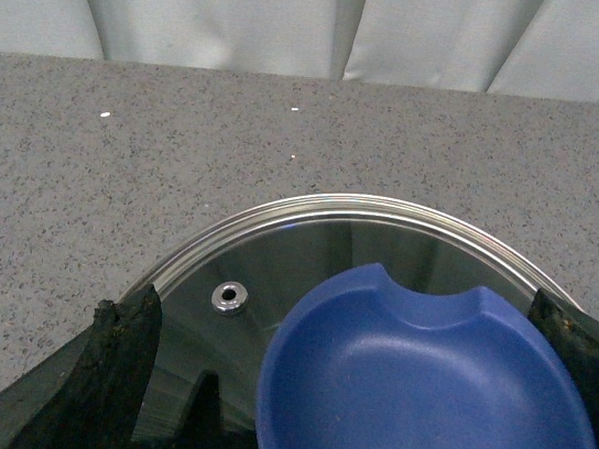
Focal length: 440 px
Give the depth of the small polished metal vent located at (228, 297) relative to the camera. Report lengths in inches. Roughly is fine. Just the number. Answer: 7
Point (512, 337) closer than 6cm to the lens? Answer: no
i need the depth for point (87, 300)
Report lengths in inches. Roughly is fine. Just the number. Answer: 9
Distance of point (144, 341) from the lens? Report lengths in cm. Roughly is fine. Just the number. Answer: 9
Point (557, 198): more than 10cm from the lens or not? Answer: yes
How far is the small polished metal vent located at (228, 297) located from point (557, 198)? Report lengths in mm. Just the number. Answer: 253
